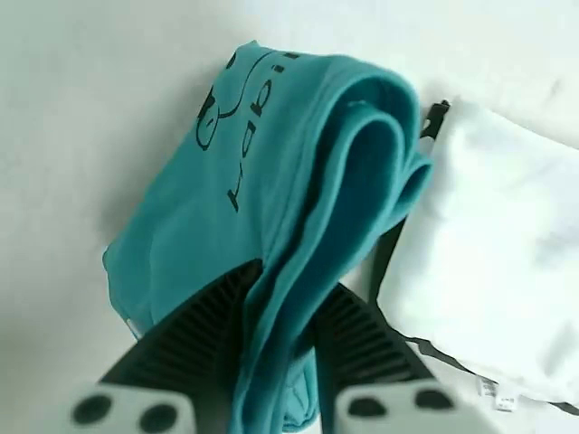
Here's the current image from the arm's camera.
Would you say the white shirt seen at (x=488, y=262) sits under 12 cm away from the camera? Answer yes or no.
No.
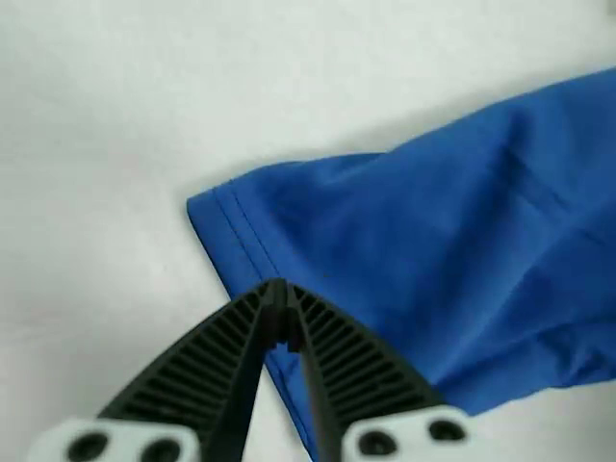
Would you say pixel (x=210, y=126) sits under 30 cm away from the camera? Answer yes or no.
Yes.
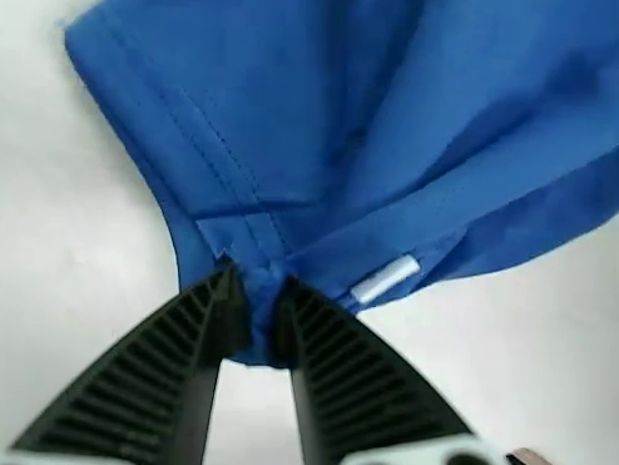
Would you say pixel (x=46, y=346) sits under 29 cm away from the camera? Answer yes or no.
Yes.
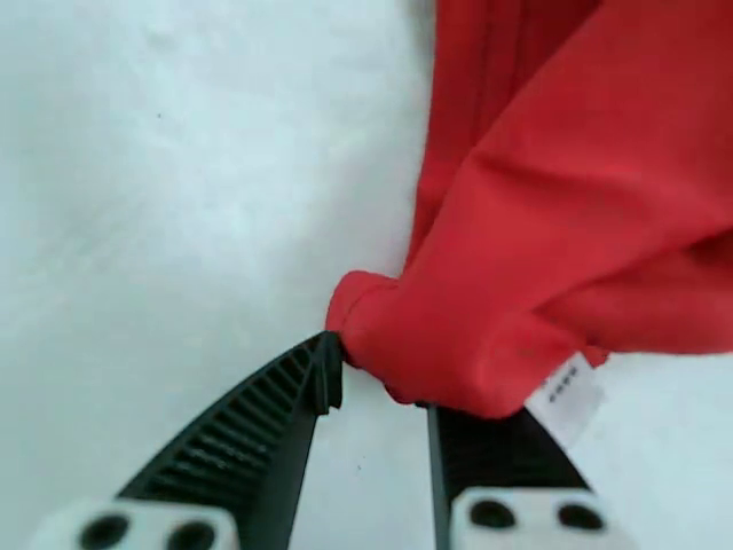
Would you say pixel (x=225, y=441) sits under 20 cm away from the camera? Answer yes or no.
Yes.
